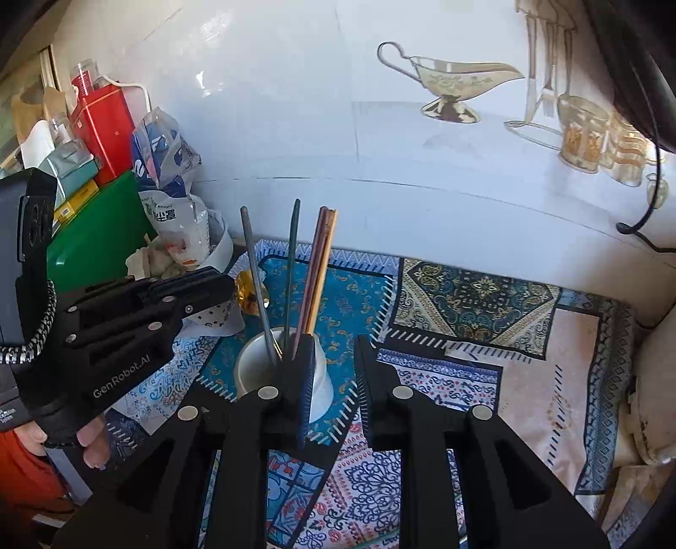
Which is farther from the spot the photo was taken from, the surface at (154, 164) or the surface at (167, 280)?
The surface at (154, 164)
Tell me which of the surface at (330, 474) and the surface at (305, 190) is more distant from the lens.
The surface at (305, 190)
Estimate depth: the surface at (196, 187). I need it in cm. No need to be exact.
Around 40 centimetres
